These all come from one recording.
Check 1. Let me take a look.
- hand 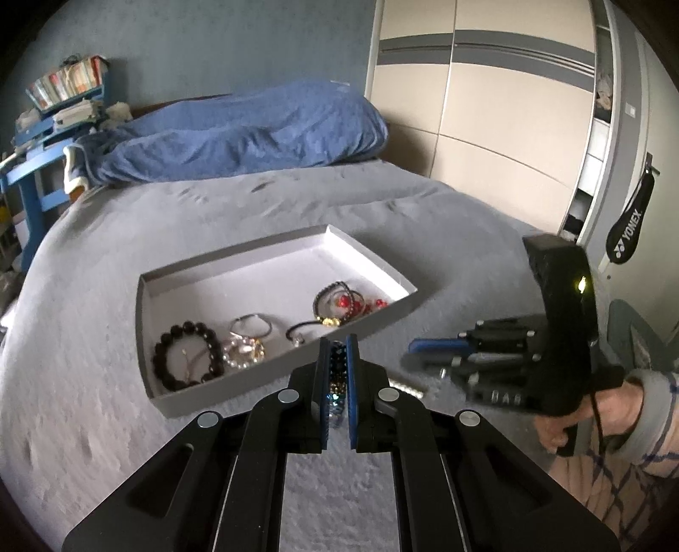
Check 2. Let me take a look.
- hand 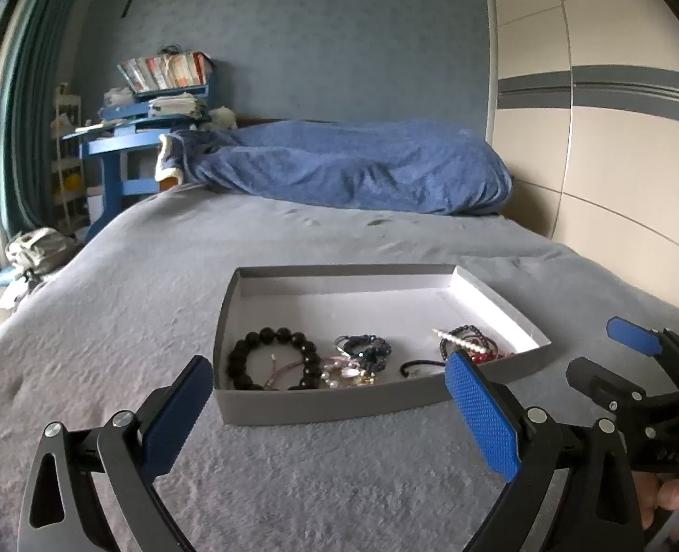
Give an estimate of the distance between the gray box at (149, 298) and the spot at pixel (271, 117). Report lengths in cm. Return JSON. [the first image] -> {"result_cm": 98.8}
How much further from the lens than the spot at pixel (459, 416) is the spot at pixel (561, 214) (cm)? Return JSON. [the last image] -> {"result_cm": 103.9}
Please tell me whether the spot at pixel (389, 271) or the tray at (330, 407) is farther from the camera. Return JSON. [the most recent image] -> {"result": "spot at pixel (389, 271)"}
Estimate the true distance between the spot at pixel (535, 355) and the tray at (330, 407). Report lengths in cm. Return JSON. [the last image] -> {"result_cm": 19.0}
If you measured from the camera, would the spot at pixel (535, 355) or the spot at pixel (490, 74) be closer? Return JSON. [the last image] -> {"result": "spot at pixel (535, 355)"}
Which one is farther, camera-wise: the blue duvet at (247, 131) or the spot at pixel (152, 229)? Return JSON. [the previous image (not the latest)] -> {"result": "blue duvet at (247, 131)"}
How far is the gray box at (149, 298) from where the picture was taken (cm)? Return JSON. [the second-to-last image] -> {"result_cm": 27.1}
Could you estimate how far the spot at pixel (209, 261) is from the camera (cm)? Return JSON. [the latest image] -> {"result_cm": 41.9}
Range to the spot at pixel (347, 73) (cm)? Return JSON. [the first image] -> {"result_cm": 157.4}
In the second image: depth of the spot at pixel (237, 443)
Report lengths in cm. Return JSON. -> {"result_cm": 15.6}
